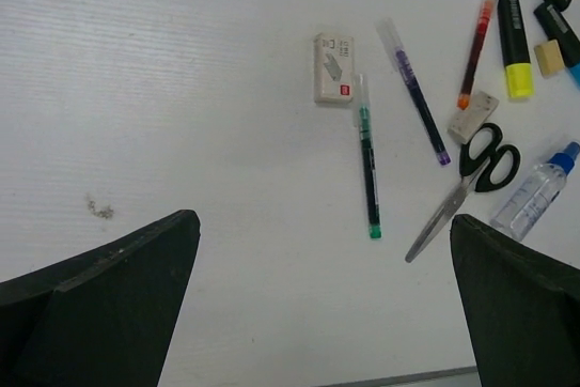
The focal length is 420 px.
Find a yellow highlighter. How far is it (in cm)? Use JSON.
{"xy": [511, 26], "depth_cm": 41.0}
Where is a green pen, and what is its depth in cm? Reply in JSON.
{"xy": [361, 101], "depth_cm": 35.8}
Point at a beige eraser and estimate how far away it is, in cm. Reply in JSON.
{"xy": [549, 56], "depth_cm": 42.6}
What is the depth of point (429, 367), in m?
0.38
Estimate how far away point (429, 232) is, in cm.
37.9
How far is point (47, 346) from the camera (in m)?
0.07
